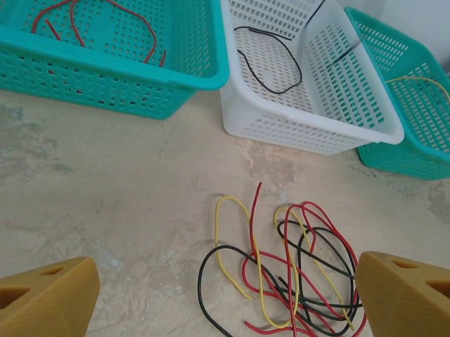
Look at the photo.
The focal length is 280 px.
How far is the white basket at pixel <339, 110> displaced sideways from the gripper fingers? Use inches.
Right: 8 inches.

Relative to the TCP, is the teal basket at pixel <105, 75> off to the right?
No.

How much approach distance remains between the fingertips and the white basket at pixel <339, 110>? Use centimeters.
38 centimeters.

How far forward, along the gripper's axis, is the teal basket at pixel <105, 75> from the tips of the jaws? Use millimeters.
188 millimeters.

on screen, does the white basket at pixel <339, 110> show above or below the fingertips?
Above.

